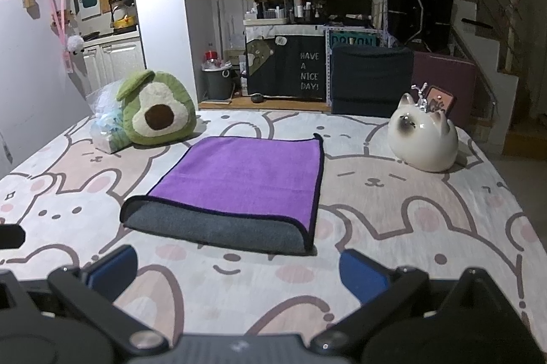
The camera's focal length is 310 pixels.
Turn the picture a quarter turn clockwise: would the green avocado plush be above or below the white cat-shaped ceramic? Above.
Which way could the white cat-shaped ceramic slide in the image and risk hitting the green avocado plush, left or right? Left.
